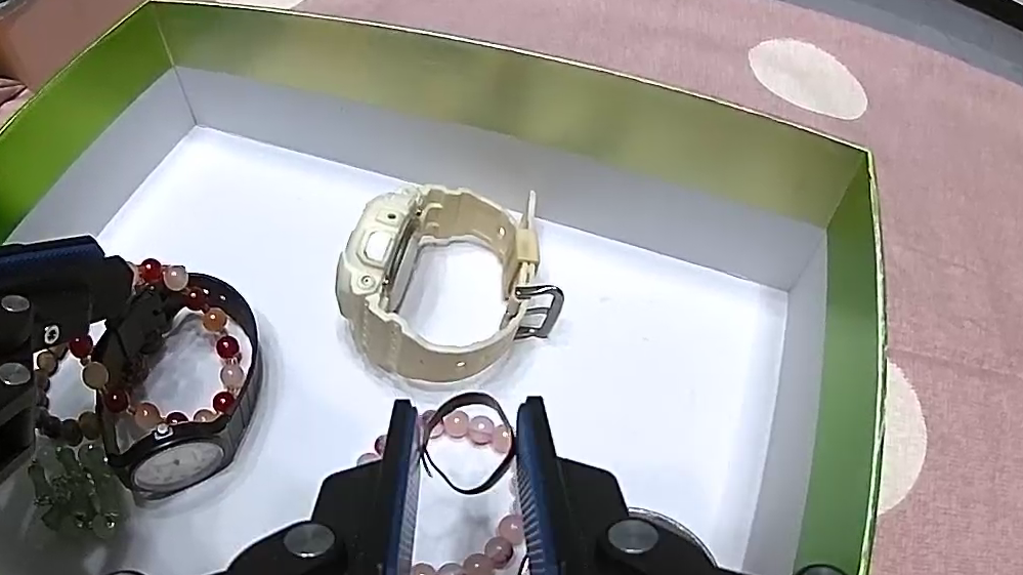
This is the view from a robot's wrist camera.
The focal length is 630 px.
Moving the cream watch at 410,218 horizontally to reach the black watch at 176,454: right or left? left
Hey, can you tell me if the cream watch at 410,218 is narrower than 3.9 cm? no
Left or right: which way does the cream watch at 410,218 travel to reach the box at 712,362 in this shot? right
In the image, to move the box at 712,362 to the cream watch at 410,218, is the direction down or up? up
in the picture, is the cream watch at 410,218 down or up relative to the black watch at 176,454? up
